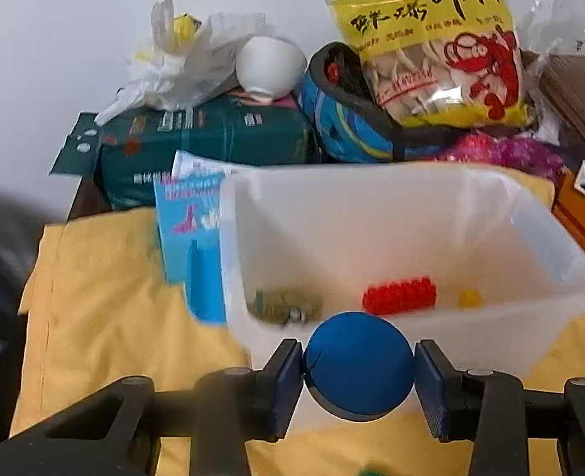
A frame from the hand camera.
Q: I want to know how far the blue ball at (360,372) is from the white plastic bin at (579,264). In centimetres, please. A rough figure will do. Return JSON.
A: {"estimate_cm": 27}
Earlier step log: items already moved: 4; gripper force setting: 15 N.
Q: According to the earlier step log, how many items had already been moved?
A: 4 items
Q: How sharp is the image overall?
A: Somewhat soft and slightly blurry
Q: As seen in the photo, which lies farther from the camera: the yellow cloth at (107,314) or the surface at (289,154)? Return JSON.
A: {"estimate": "surface at (289,154)"}
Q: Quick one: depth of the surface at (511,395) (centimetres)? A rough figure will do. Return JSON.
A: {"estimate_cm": 9}
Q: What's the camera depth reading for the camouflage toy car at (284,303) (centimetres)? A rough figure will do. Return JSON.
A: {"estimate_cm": 44}
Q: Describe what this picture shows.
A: A gripper holds a round blue object in front of an open white container with a few small items in it, on a yellowish cloth with assorted clutter behind.
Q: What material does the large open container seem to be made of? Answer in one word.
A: Plastic
